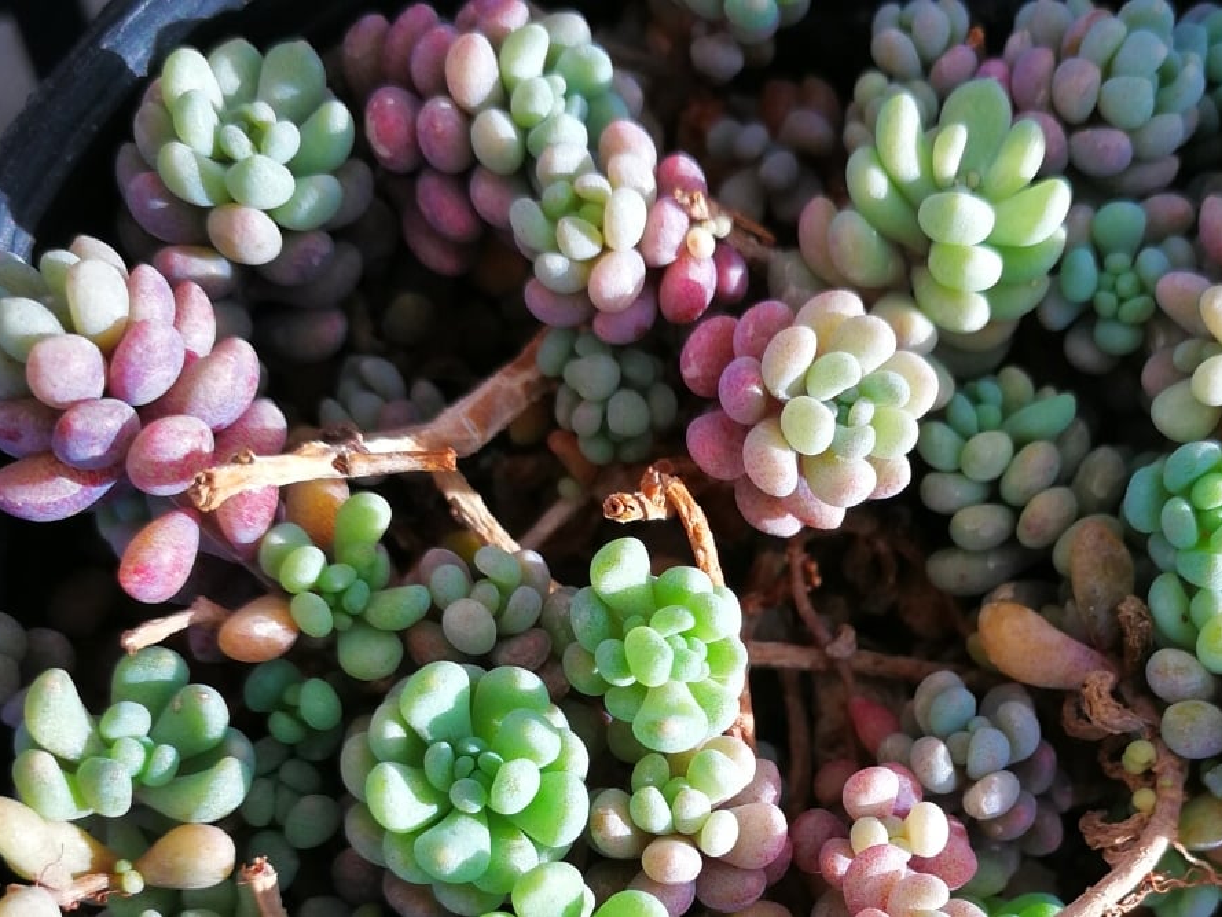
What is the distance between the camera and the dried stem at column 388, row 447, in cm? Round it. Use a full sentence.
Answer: The depth of the dried stem at column 388, row 447 is 24 cm.
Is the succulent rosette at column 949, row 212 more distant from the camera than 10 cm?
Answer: Yes.
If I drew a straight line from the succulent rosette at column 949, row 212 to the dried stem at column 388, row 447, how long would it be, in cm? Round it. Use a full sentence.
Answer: The distance from the succulent rosette at column 949, row 212 to the dried stem at column 388, row 447 is 7 cm.
